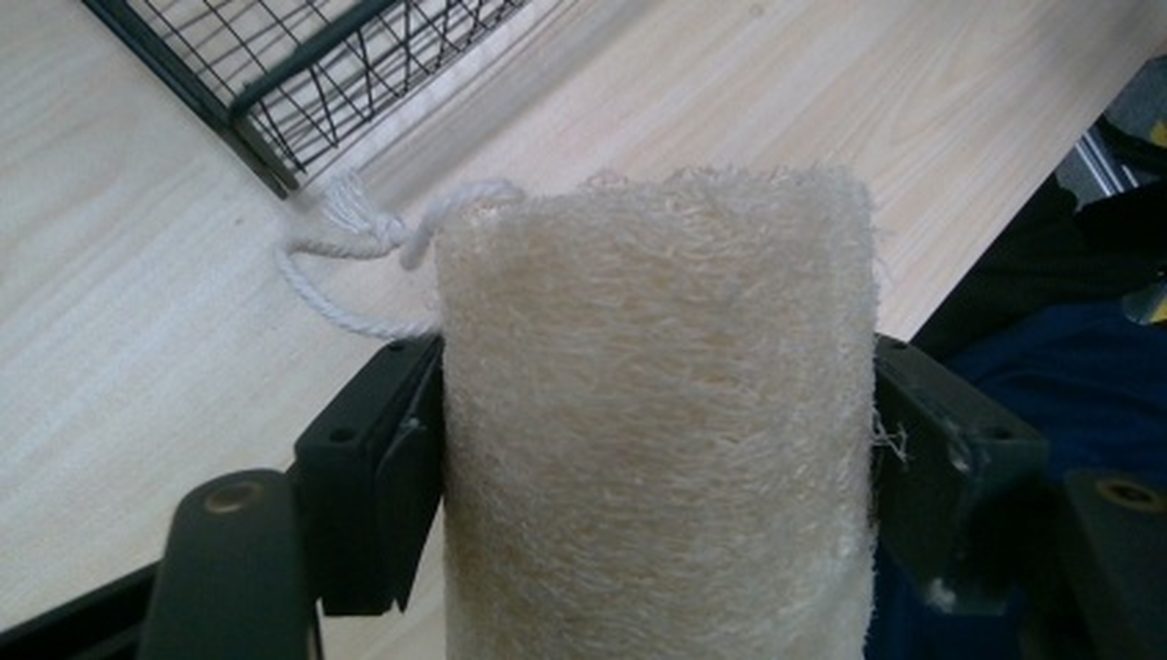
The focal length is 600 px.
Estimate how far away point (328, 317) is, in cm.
19.2
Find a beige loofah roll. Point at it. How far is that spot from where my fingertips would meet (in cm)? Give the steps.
Where the fingertips would meet: at (634, 369), depth ≈ 11.4 cm
Beige loofah roll: at (661, 306), depth ≈ 6.4 cm
Forward = object depth - fingertip depth = 6.4 - 11.4 = -5.0 cm
Right of the fingertips ≈ -0.1 cm
Down from the fingertips ≈ -1.0 cm
Total distance = √(forward² + right² + down²) = √((-5.0)² + (-0.1)² + (-1.0)²) = 5.1 cm
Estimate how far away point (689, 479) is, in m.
0.07
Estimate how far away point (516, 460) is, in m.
0.07
